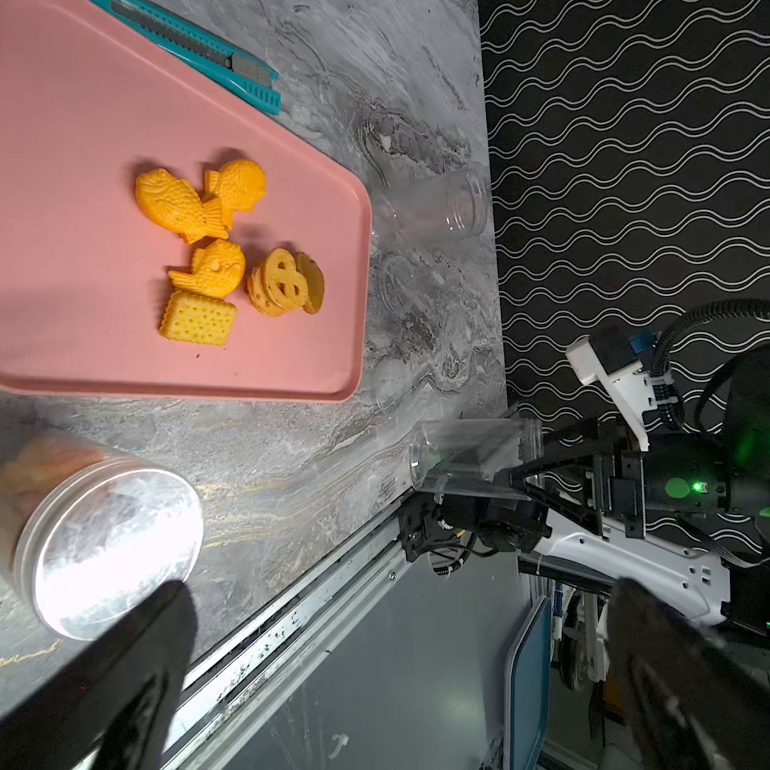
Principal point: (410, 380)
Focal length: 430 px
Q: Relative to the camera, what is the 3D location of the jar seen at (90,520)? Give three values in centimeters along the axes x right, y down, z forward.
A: -12.0, 5.6, 16.5
